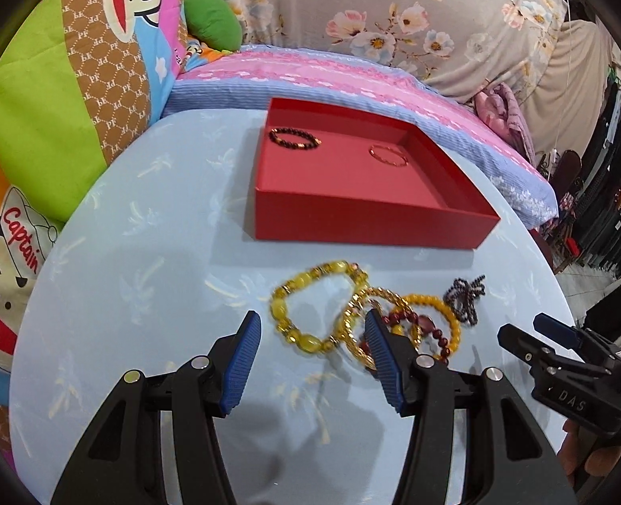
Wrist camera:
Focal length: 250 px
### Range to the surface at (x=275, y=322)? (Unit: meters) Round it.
0.15 meters

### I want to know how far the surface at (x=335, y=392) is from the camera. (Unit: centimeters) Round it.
13 centimeters

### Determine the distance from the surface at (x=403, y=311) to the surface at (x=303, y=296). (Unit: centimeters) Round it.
7 centimeters

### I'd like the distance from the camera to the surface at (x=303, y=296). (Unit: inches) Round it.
7 inches

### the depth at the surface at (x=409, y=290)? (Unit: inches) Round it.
7 inches

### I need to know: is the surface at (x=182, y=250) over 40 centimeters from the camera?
no

